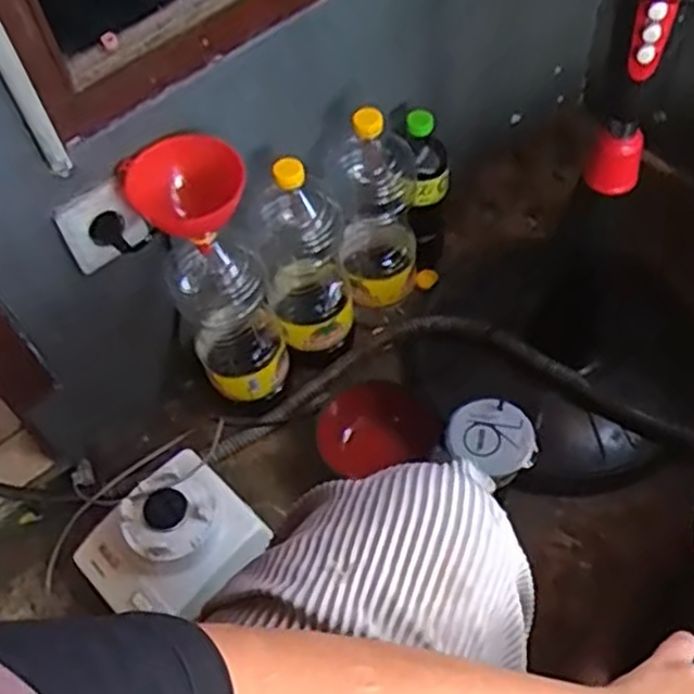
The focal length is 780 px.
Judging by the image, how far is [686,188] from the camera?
1131mm

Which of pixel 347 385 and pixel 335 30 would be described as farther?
pixel 347 385

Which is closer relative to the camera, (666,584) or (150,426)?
(666,584)

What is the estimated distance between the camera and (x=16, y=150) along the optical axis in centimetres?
66.7

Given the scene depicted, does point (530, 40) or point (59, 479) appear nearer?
point (59, 479)

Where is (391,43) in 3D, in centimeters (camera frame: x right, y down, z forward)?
(4.8, -31.6, 86.6)

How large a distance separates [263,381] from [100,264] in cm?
23.4

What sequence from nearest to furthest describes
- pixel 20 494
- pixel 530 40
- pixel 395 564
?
pixel 395 564 → pixel 20 494 → pixel 530 40

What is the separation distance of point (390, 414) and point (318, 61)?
389mm

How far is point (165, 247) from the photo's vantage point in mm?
795

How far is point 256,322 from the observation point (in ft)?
2.989

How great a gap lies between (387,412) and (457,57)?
0.426m

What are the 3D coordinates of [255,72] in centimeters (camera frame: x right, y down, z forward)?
(-8.5, -25.7, 78.1)

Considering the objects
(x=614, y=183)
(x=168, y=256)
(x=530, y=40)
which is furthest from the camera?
(x=530, y=40)

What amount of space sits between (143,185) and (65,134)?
0.245 feet

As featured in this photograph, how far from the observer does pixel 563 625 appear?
83.2cm

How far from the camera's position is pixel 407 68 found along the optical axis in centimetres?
91.9

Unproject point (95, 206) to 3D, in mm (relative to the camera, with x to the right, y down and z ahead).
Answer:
(-224, -122, 727)

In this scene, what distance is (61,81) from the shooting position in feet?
2.149

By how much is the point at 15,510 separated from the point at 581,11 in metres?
0.916

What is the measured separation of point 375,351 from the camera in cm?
99.3

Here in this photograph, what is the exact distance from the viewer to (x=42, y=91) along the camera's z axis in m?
0.644

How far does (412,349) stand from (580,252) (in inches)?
9.19
